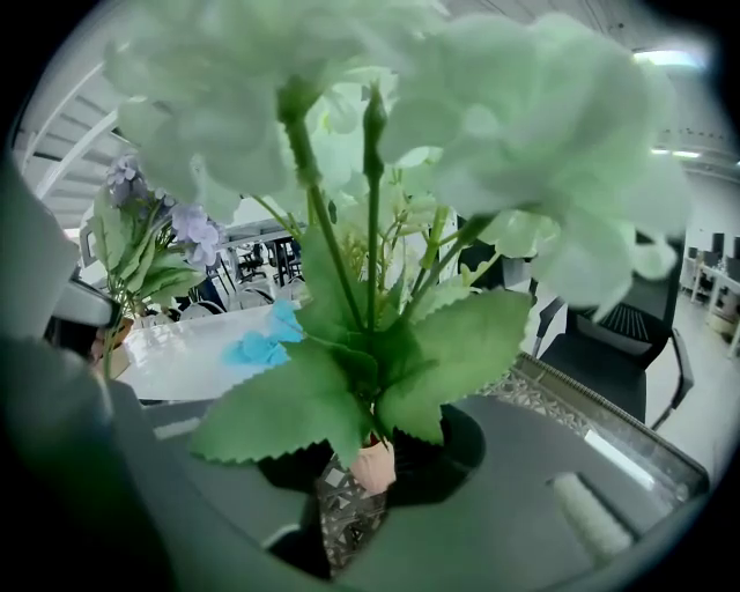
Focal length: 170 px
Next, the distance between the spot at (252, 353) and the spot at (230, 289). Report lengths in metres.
3.28 m
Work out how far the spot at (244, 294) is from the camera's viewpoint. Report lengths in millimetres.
947 mm
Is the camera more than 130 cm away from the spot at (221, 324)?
no
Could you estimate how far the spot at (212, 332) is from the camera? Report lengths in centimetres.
61 cm
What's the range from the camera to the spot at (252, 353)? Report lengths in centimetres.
42 cm
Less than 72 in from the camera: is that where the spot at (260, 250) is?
no
